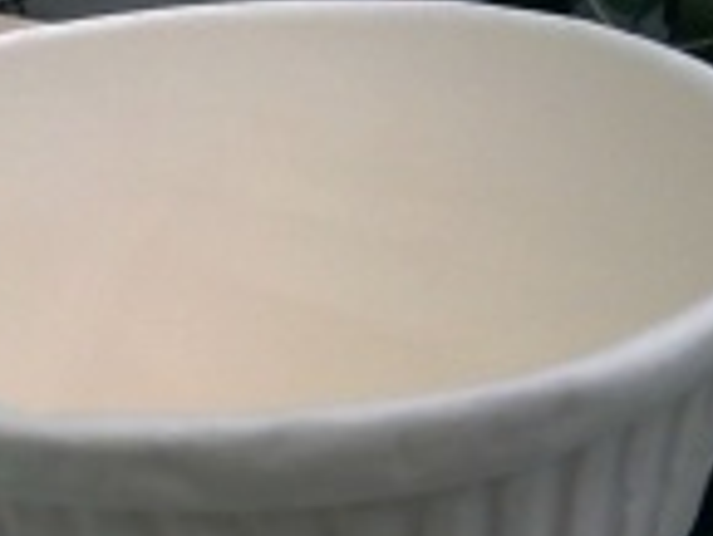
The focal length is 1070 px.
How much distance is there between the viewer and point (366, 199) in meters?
0.10

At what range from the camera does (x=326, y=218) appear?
0.10 meters

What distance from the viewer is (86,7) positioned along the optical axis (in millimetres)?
2581

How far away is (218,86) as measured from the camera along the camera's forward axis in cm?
9.7

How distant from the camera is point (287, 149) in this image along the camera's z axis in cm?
9.9

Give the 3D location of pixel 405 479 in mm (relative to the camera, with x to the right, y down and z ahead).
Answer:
(2, 10, 51)

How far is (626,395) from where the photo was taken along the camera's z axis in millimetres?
56

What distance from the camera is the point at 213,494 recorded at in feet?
0.16

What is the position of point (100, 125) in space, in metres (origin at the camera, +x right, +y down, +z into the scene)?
(-0.023, -0.013, 0.094)

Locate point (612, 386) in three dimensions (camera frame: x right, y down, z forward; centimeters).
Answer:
(1.2, 0.6, 5.6)

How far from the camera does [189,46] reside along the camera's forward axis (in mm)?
96

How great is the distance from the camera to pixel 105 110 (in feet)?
0.31
